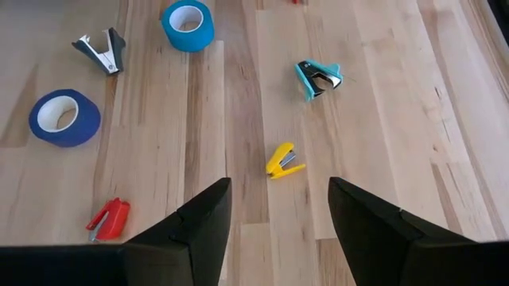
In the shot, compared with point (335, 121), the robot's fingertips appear lower.
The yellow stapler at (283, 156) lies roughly 6 inches from the fingertips.
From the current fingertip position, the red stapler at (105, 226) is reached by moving 6 inches to the left, 4 inches down and 4 inches forward.
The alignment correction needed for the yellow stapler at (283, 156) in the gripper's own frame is 1 inch to the right and 2 inches down.
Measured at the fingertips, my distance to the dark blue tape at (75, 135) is 11 inches.
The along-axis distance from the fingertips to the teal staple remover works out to 9 inches.
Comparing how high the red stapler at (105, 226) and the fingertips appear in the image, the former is lower.
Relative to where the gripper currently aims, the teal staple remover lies 2 inches to the right and 1 inch up.
